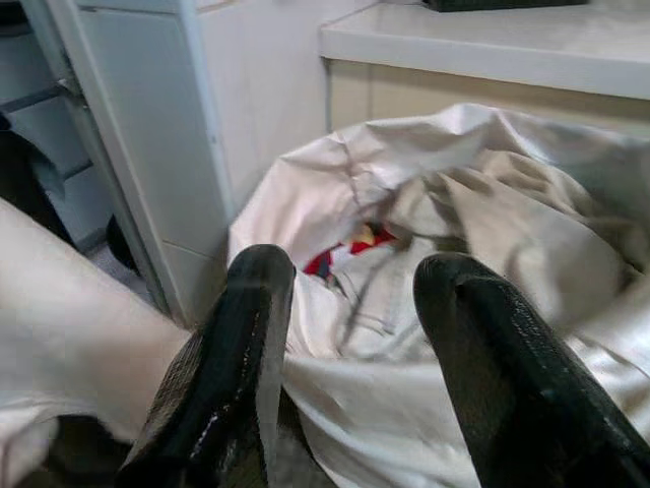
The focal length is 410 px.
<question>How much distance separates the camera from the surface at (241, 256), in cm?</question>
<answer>9.4 cm</answer>
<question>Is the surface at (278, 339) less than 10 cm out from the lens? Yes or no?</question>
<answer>yes</answer>
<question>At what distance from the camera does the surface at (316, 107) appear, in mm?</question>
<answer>542 mm</answer>
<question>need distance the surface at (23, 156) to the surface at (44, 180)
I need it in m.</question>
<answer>0.043 m</answer>
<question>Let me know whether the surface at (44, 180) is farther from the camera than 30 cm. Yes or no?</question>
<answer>yes</answer>
